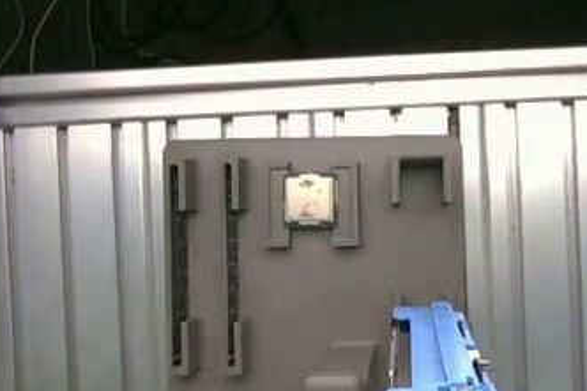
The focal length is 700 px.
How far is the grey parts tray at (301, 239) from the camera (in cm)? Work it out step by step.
Real size ≈ 19.8 cm
Edges: (169, 298), (463, 292)
Size in the image = √((463 - 169)² + (298 - 292)²) = 294 px
Distance = focal length × real size / size in the image = 700 × 19.8 / 294 = 47.1 cm
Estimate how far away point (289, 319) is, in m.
0.482
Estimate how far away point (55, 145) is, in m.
0.494
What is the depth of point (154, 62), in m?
1.330
